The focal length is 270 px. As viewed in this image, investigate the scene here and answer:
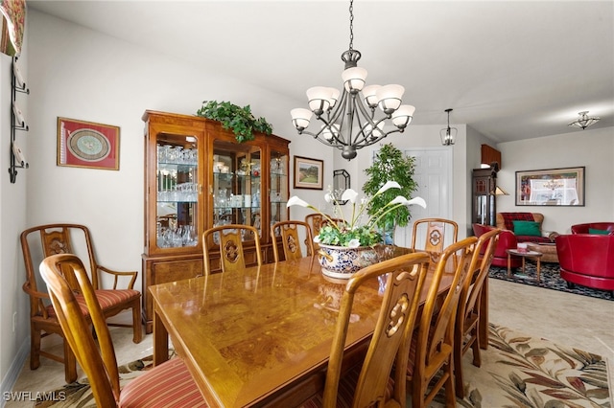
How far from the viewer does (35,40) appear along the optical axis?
6.85ft

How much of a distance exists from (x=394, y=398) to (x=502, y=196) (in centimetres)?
743

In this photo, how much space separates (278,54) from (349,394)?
283cm

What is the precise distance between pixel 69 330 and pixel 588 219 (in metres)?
8.23

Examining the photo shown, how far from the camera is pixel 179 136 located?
97.5 inches

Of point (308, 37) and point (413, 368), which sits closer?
point (413, 368)

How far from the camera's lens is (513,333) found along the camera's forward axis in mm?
2443

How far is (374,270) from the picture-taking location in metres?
0.68

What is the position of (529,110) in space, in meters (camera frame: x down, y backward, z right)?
(-1.52, -4.36, 3.60)

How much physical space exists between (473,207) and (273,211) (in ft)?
13.8

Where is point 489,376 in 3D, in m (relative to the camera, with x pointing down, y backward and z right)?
(1.19, -1.84, 1.25)

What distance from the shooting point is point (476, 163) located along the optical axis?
17.9 ft

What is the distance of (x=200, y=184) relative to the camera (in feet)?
8.26

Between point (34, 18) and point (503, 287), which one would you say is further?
point (503, 287)

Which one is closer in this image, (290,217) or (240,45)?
(240,45)

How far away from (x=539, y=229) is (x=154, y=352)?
7406 millimetres

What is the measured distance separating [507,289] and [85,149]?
5079 mm

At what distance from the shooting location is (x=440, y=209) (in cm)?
511

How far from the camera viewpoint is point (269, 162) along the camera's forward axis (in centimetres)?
305

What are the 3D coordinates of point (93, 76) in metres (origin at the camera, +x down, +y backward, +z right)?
(-1.10, -2.30, -1.83)

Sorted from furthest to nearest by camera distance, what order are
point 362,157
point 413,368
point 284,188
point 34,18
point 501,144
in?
point 501,144, point 362,157, point 284,188, point 34,18, point 413,368

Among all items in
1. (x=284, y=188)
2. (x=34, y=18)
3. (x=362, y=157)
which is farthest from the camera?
(x=362, y=157)

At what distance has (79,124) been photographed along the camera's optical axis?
2236mm
